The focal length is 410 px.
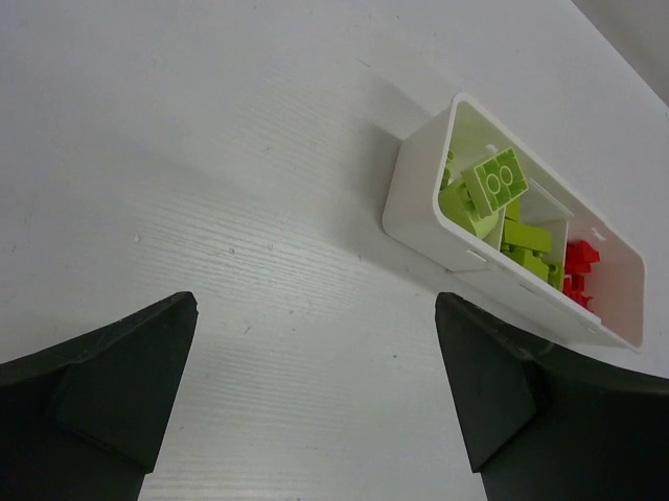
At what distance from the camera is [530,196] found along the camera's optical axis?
340 mm

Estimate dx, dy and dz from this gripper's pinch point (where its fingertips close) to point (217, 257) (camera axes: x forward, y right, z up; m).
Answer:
(0.076, -0.060, 0.016)

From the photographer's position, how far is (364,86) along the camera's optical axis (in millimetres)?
302

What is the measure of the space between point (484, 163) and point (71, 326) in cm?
24.0

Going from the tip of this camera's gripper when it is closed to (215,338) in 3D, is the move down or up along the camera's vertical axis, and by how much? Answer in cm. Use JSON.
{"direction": "down", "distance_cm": 2.8}

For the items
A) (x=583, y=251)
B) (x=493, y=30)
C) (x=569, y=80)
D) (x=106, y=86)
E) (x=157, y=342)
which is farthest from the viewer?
(x=569, y=80)

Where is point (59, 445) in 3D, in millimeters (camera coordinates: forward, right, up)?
(76, -52, -35)

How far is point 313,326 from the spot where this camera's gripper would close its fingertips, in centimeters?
10.7

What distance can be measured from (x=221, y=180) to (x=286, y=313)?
0.087 metres

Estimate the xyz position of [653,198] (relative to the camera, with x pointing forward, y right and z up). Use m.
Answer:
(0.587, 0.461, 0.084)

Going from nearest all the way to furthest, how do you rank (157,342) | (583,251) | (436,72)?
(157,342)
(436,72)
(583,251)

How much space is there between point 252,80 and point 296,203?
0.080 metres

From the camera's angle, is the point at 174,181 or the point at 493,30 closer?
the point at 174,181

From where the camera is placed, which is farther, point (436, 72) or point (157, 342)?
point (436, 72)

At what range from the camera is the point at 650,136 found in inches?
24.09

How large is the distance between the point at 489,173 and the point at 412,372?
0.481 feet

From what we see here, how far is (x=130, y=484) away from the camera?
0.336ft

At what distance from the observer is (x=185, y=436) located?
20.5cm

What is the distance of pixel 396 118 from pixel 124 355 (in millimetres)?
272

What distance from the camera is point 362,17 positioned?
31.0cm

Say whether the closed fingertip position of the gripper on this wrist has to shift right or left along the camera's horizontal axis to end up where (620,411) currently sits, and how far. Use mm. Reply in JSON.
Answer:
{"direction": "right", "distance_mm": 46}

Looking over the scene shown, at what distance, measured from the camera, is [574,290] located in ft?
1.366

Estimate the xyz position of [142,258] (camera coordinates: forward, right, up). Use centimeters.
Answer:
(20.5, -9.8, -0.1)

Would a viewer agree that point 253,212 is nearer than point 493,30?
Yes

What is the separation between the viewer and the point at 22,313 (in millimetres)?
175

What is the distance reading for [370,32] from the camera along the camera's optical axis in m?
0.313

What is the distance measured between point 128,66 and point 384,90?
17.9cm
